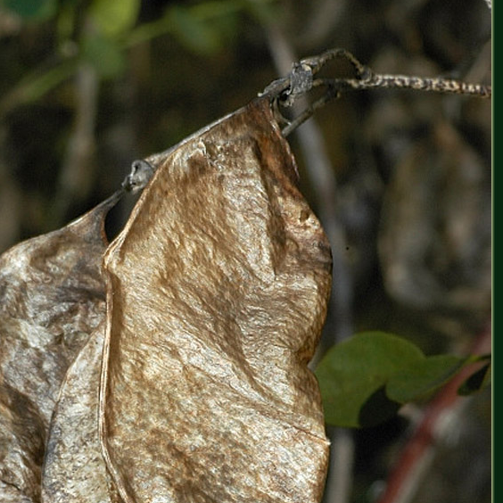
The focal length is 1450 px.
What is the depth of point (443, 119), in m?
0.242
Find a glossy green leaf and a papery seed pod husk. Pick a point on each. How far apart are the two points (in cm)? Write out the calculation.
Glossy green leaf: at (381, 378), depth ≈ 14.7 cm
Papery seed pod husk: at (220, 375), depth ≈ 12.8 cm
Offset in the image plane ≈ 1.7 cm
Depth offset = 14.7 - 12.8 = 1.9 cm
Total distance = √(offset in the image plane² + depth offset²) = √(1.7² + 1.9²) = 2.5 cm
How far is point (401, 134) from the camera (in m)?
0.252
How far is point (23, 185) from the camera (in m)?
0.279
